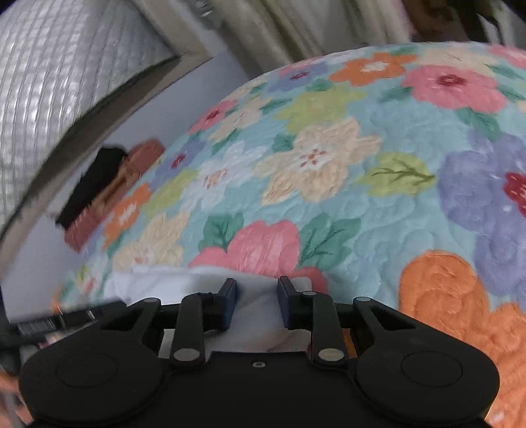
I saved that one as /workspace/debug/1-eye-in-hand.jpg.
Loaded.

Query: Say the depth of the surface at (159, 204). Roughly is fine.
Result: 0.39 metres
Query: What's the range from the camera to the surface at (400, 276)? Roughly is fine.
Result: 0.13 metres
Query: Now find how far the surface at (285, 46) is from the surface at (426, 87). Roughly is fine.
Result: 0.90 metres
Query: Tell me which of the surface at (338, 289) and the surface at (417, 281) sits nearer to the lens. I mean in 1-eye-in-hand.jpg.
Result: the surface at (417, 281)
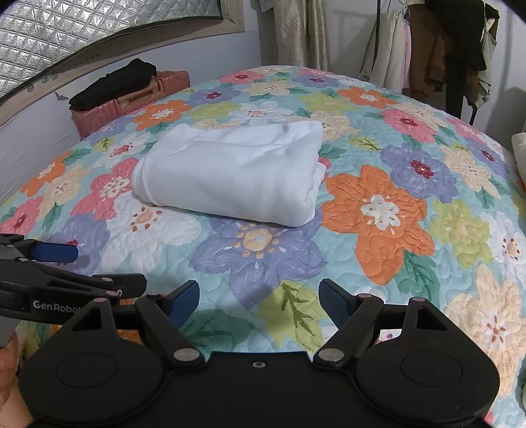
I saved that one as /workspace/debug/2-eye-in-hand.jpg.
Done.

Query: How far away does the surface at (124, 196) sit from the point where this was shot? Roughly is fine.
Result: 0.35 metres
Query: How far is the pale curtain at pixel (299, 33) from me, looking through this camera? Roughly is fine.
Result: 0.94 metres
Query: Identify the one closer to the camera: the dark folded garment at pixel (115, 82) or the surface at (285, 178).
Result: the surface at (285, 178)
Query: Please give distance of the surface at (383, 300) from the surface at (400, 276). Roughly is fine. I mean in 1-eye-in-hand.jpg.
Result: 0.02 metres
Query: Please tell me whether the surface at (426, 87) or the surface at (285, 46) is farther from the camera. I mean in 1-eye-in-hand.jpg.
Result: the surface at (285, 46)
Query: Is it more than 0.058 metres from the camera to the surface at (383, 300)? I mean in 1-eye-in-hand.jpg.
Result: yes
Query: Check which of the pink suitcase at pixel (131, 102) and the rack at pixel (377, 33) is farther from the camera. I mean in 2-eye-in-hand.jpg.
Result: the rack
